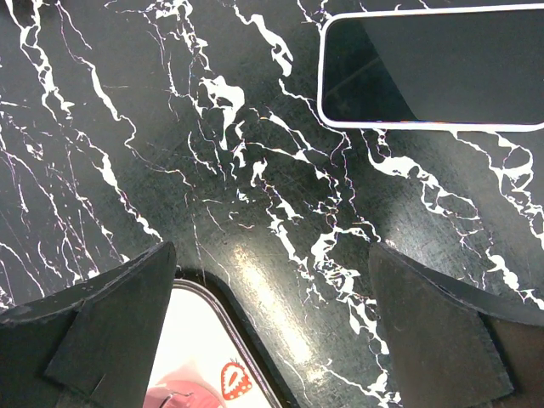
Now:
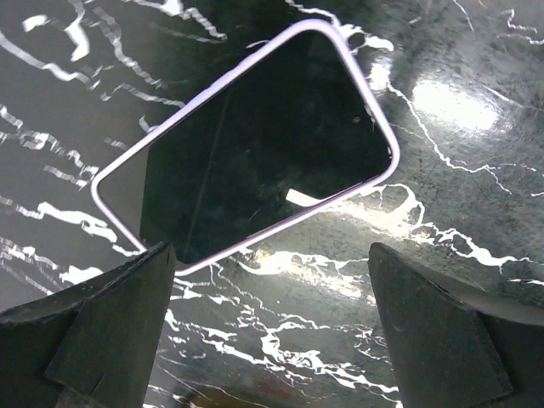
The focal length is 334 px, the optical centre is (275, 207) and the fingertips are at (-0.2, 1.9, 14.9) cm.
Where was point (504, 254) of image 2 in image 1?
out of view
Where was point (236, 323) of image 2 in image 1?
[314, 206]
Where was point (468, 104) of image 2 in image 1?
out of view
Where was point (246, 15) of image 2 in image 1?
out of view
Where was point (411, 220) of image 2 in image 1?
[517, 183]
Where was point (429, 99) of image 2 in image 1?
out of view
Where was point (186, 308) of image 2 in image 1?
[283, 168]
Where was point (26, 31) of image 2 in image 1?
out of view
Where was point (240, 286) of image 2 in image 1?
[350, 171]
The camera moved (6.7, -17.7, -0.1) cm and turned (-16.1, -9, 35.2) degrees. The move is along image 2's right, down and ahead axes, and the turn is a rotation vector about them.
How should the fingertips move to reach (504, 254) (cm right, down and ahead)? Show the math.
Same point in image 1: out of view, so can't triangulate
Depth by eye ≈ 17.4 cm
Right of the camera ≈ 12.1 cm
Down from the camera ≈ 2.5 cm
From the fingertips = (right, down, depth) − fingertips = (12.1, 2.5, 17.4) − (-0.2, 1.9, 14.9) = (12.3, 0.6, 2.5) cm
Would closing now pinch that exact spot? no
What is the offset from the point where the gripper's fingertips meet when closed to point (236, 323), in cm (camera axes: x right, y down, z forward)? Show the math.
Same point in image 1: (314, 206)
Lens distortion: small
With the camera's turn undone = (314, 206) rotated by (16.1, 9, -35.2) degrees = (331, 73)
Parallax in y = 73 − 323 = -250 px
Pixels from centre = 73 − 207 = -134 px
Depth = (focal length × move down − pixels from centre × move ahead) ÷ parallax = (334 × (-17.7) − (-134) × (-0.1)) ÷ (-250) = (-5911.8 − 13.4) ÷ (-250) = -5925.2 ÷ (-250) = 23.7 cm
Right of the camera = (x − centre x) × depth ÷ focal length = (236 − 275) × 23.7 ÷ 334 = -2.8 cm
Down from the camera = (y − centre y) × depth ÷ focal length = (323 − 207) × 23.7 ÷ 334 = 8.2 cm
From the fingertips = (right, down, depth) − fingertips = (-2.8, 8.2, 23.7) − (-0.2, 1.9, 14.9) = (-2.6, 6.3, 8.8) cm
Would closing now pinch that exact spot? no
